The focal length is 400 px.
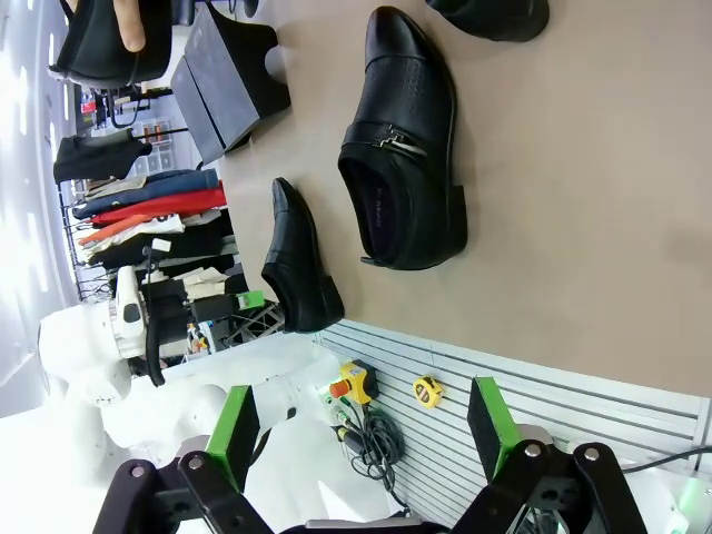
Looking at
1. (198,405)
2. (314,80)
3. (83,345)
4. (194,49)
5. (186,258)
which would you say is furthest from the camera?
(186,258)

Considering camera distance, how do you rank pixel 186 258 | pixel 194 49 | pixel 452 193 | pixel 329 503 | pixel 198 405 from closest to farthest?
pixel 452 193, pixel 194 49, pixel 198 405, pixel 329 503, pixel 186 258

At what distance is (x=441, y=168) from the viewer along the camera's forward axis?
35.6 centimetres

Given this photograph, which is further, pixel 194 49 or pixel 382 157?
pixel 194 49

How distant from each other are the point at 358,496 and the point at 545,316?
1.007 meters

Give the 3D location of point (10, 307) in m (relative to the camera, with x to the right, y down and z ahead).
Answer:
(-3.625, 0.358, 3.121)

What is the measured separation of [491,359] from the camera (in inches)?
23.52

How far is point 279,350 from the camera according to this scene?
2.226 metres

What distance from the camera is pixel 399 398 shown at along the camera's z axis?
0.865 metres

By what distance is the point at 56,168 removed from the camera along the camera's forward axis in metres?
1.529

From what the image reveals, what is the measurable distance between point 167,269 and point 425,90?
5.925 ft

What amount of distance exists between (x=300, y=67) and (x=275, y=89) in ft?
0.214

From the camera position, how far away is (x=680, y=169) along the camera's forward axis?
0.664ft

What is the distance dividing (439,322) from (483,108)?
248 mm

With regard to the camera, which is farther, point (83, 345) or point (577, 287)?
point (83, 345)

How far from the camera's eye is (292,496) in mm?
1920

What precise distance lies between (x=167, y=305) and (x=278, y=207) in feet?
0.833

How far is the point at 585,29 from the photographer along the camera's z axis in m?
0.225

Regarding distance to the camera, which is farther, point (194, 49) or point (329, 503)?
point (329, 503)

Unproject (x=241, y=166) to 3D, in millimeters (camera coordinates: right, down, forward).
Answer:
(-270, -255, 915)

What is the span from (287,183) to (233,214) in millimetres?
447

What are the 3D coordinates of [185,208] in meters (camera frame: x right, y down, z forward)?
(-0.803, -0.306, 1.776)

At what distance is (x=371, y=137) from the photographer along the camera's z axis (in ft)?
1.138
